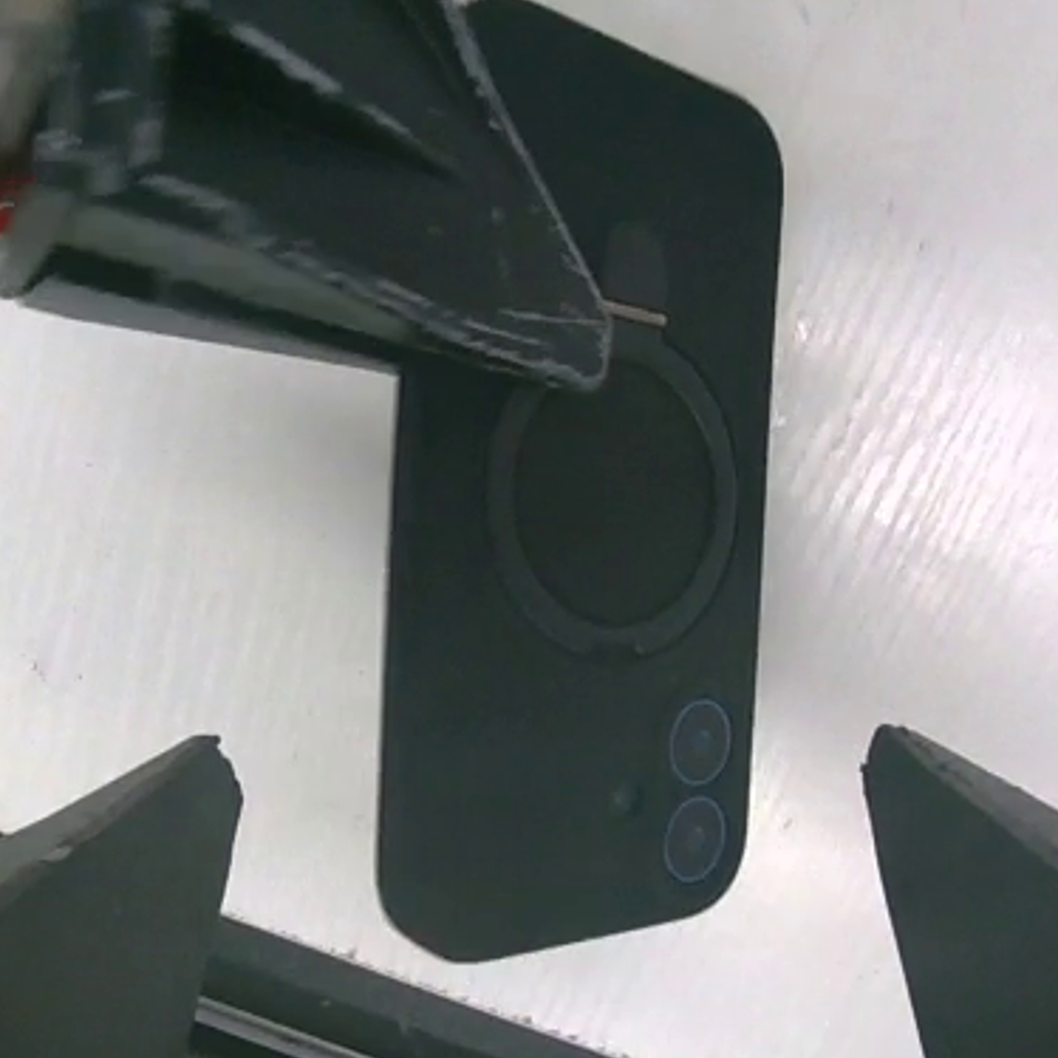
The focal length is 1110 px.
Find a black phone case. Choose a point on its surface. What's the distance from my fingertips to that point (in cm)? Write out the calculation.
Where the fingertips would meet: pixel (550, 759), depth: about 14.9 cm
Black phone case: pixel (578, 536), depth: about 18.5 cm
Ahead = object depth - fingertip depth = 18.5 - 14.9 = 3.6 cm
Right of the fingertips: about 0.4 cm
Down from the fingertips: about -3.3 cm
Distance = sqrt(ahead^2 + right^2 + down^2) = sqrt(3.6^2 + 0.4^2 + (-3.3)^2) = 4.9 cm
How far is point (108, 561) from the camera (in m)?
0.24
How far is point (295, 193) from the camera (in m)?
0.13
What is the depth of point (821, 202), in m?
0.22
